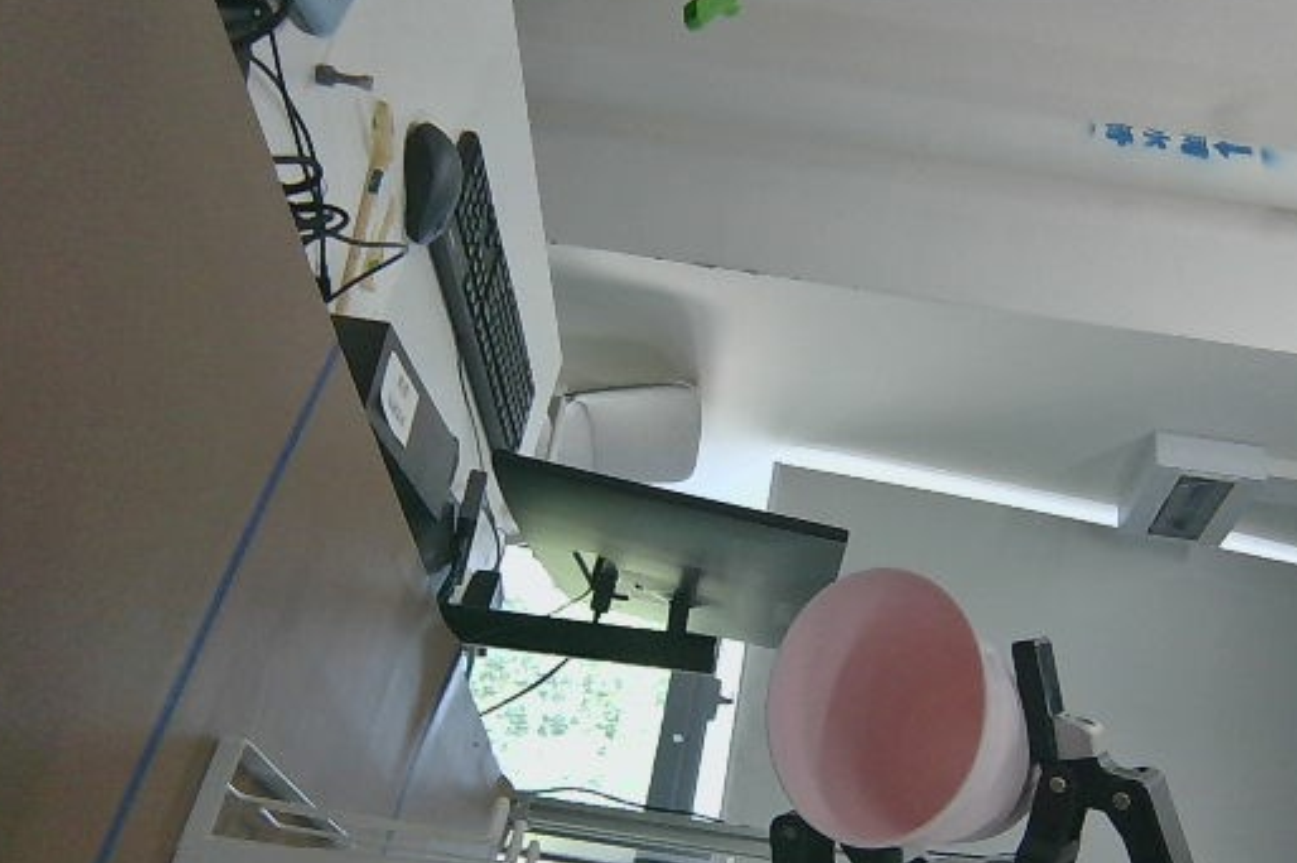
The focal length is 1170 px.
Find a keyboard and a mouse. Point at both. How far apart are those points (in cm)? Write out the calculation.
Keyboard: at (470, 256), depth ≈ 122.9 cm
Mouse: at (430, 150), depth ≈ 106.9 cm
Gap in the image plane ≈ 5.6 cm
Depth gap = 122.9 - 106.9 = 16.0 cm
Distance = sqrt(gap in the image plane^2 + depth gap^2) = sqrt(5.6^2 + 16.0^2) = 17.0 cm
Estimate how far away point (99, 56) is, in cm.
47.3
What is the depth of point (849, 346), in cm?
249.1
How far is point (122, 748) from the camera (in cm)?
56.8
